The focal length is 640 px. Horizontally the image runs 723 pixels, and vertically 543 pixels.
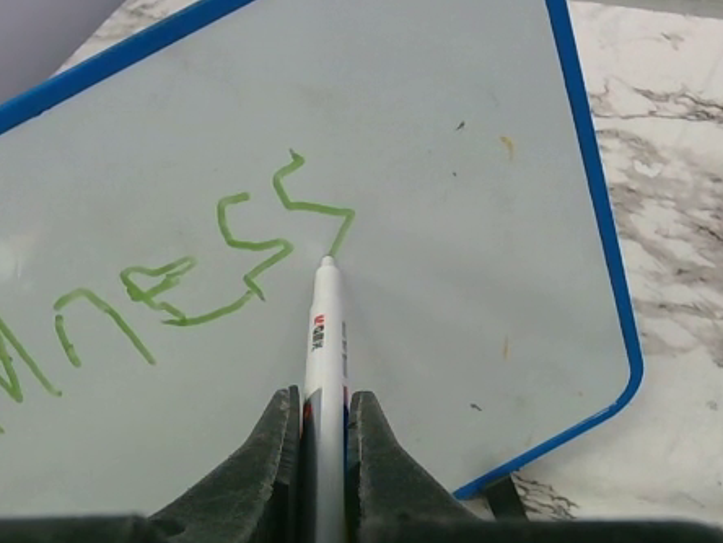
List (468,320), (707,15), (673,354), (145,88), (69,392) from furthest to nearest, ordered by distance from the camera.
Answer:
1. (707,15)
2. (673,354)
3. (468,320)
4. (69,392)
5. (145,88)

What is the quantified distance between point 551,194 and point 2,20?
0.564 meters

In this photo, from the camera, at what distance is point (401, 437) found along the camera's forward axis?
0.229 m

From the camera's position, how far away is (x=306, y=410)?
0.441 ft

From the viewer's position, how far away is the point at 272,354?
8.00 inches

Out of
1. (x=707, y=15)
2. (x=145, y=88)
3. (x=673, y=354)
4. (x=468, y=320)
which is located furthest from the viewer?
(x=707, y=15)

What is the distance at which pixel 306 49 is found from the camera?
17.8 cm

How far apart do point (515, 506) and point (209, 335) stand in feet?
0.488

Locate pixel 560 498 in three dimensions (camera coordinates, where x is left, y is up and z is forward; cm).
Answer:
(-8.8, -9.9, 27.2)

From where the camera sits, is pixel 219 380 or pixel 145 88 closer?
pixel 145 88

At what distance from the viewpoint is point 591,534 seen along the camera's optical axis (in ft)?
0.109

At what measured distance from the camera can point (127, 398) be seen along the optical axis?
19.9 centimetres

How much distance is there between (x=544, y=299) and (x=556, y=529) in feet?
0.648

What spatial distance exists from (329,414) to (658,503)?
0.198 m

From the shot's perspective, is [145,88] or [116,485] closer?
[145,88]

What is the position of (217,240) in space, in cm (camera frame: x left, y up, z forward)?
(4.2, 0.9, 18.5)

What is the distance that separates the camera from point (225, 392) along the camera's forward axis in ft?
0.675

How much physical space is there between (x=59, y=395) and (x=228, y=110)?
101 mm

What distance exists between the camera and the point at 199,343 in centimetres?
19.6

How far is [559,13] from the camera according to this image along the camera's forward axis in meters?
0.189

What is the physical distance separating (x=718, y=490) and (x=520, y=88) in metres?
0.188

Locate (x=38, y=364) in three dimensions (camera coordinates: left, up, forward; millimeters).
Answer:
(97, -28, 188)
